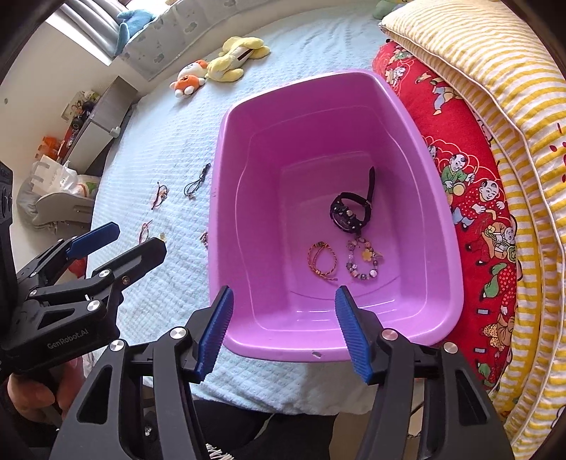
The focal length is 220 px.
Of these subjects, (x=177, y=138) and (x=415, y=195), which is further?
(x=177, y=138)

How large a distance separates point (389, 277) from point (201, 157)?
0.56 m

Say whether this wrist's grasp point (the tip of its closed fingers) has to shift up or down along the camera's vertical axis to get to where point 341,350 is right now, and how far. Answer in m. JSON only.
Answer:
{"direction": "down", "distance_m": 0.058}

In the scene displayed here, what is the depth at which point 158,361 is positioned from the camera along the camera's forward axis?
59 mm

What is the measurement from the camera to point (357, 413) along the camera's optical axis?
293 millimetres

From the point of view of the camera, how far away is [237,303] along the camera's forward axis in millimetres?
246

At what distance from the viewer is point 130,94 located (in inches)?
33.47

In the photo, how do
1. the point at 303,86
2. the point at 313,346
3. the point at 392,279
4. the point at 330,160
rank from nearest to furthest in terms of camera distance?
the point at 313,346 < the point at 303,86 < the point at 392,279 < the point at 330,160

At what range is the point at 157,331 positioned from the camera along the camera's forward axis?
1.561 feet

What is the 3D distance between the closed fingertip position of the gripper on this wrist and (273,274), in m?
0.23

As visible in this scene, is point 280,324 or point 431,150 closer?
point 431,150

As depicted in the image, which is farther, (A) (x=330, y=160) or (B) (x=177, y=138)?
(B) (x=177, y=138)

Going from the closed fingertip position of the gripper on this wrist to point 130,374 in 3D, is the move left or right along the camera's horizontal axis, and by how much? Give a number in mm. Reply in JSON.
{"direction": "left", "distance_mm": 60}

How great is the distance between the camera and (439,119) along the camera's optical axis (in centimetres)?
17.7

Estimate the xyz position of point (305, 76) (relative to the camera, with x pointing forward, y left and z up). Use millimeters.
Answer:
(500, -61, 485)

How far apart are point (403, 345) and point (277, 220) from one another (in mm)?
358

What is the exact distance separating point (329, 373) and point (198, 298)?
1.042 feet

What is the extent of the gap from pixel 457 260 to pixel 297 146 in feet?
1.12

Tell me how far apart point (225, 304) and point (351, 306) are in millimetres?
63

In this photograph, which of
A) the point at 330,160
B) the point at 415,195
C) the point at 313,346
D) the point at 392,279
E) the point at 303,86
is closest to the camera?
the point at 313,346

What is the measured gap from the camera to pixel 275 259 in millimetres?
376

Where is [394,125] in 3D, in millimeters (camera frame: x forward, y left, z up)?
(224, -142, 150)

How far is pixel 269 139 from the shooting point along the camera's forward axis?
0.37 meters

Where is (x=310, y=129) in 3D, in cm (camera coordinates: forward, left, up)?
(35.0, -4.7, 20.0)

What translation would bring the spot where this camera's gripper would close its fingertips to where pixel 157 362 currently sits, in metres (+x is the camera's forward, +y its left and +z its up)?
(-0.071, 0.046, -0.006)

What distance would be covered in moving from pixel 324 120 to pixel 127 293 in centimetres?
72.5

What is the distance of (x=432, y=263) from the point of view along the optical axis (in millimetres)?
193
